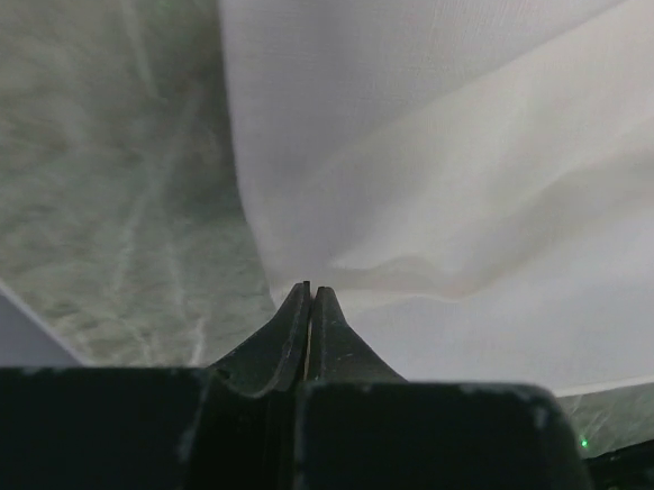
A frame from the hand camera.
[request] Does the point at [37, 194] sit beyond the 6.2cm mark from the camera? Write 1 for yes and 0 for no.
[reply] 1
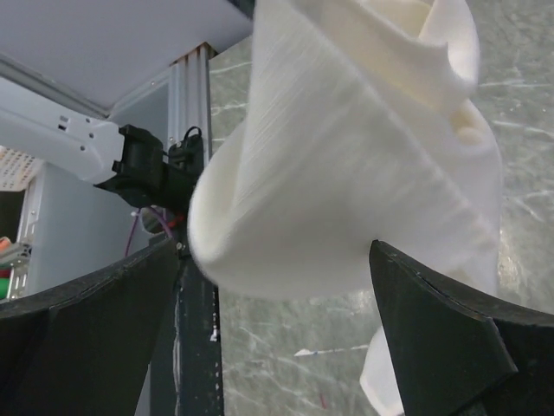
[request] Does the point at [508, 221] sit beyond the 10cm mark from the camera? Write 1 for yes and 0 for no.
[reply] 1
